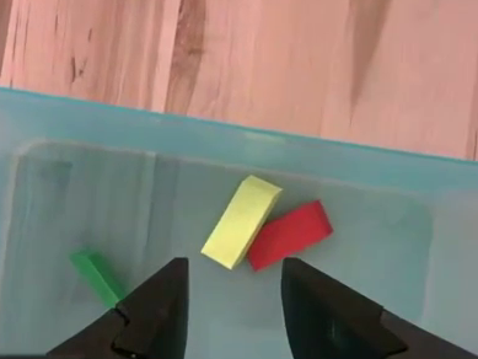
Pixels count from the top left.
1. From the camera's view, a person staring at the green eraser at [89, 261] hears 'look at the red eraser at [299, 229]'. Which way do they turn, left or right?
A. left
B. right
B
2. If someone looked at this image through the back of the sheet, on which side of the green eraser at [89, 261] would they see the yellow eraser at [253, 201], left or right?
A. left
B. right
A
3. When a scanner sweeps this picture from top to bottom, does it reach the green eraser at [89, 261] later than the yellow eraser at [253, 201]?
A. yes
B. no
A
